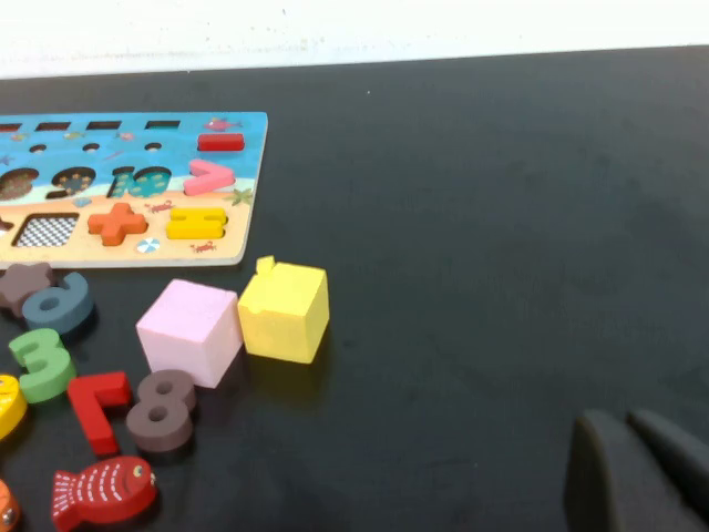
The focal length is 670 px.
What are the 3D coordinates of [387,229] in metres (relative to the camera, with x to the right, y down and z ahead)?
(0.027, -0.029, 0.440)

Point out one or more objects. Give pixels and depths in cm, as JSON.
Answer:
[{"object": "yellow cube", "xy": [286, 313], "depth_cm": 33.4}]

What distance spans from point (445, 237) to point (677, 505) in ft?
1.173

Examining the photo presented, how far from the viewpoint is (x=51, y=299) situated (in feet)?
1.244

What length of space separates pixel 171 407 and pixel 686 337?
0.898ft

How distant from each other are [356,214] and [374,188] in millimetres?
33

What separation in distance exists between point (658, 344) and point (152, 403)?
26.5 cm

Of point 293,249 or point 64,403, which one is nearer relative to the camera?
point 64,403

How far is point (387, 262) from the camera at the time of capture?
1.366ft

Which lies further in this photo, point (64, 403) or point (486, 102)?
point (486, 102)

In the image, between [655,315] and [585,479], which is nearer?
[585,479]

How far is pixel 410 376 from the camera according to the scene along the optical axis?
1.140ft

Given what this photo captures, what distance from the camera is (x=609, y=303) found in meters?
0.389

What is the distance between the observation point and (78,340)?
37.0 centimetres

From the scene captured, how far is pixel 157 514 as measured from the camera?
11.42 inches

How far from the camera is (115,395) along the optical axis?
0.330 metres

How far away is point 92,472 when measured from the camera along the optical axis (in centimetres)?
29.0

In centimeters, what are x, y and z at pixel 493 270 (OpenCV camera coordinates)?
(9.1, -0.2, 41.0)
